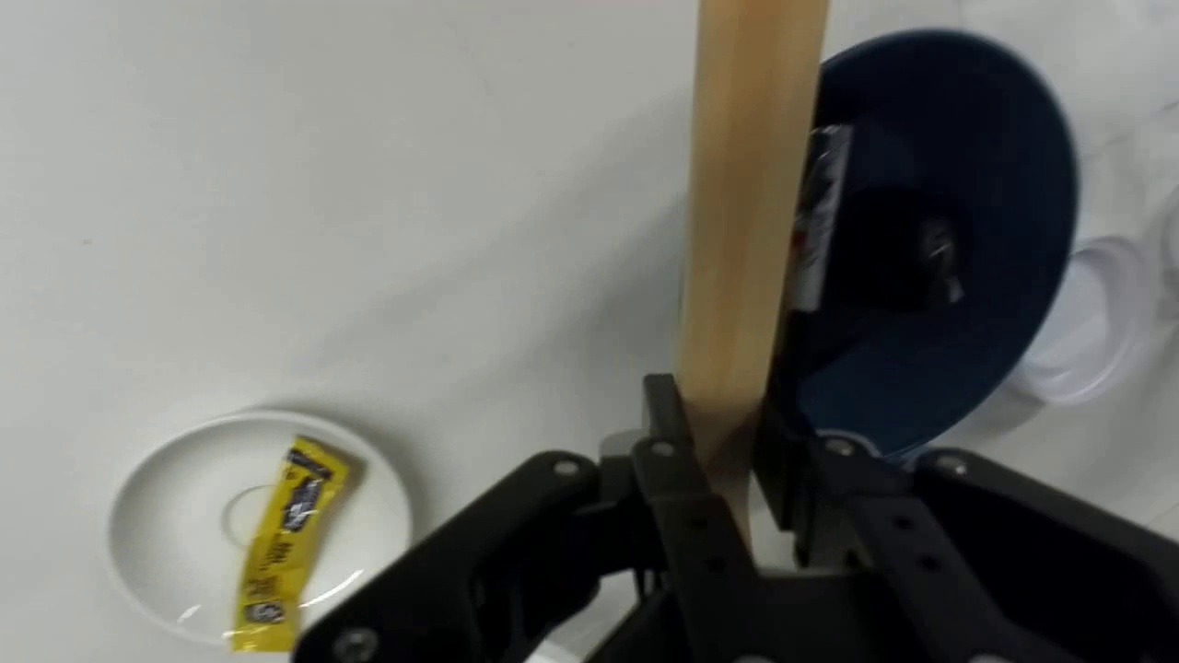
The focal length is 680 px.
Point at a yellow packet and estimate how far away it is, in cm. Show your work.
Location: (286, 543)
Endpoints: (253, 539), (313, 559)
Size in the image = sqrt((313 - 253)**2 + (559 - 539)**2) = 63 px
True size ~ 2.7 cm
Depth = focal length * true size / size in the image = 680 * 2.7 / 63 = 29.1 cm
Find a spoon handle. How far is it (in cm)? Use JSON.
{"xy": [751, 185], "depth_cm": 12.1}
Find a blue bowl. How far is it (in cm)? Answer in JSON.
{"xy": [1004, 185], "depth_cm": 29.5}
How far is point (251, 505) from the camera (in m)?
0.298
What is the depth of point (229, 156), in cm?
25.3
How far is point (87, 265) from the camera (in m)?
0.255
